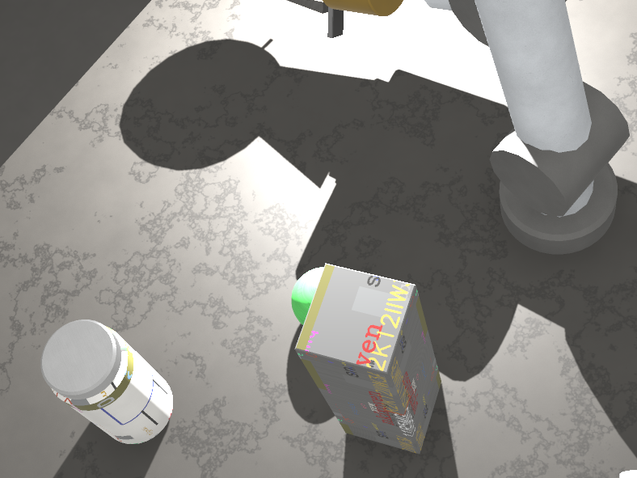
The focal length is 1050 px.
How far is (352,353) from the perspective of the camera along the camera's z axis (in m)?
0.684

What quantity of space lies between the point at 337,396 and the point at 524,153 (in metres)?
0.234

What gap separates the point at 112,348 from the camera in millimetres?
795

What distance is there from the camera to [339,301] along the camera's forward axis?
702mm

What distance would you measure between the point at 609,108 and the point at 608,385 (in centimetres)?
22.4

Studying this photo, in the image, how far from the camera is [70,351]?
31.52 inches

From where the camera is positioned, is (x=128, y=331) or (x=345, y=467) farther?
(x=128, y=331)

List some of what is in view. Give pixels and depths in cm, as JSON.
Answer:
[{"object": "box", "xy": [371, 356], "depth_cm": 68.0}, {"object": "jar", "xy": [107, 381], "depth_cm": 79.1}]

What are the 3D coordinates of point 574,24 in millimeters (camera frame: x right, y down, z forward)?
(247, -207, 1010)

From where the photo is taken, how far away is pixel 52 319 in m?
0.976

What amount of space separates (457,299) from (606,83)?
255 mm

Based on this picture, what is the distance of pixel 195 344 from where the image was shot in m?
0.938

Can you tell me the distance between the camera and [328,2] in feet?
2.923

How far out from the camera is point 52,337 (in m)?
0.809

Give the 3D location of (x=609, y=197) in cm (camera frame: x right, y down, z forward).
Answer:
(24.6, -3.5, 88.6)

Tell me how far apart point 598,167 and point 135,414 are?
0.420m

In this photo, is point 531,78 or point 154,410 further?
point 154,410

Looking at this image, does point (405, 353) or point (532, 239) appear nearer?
point (405, 353)
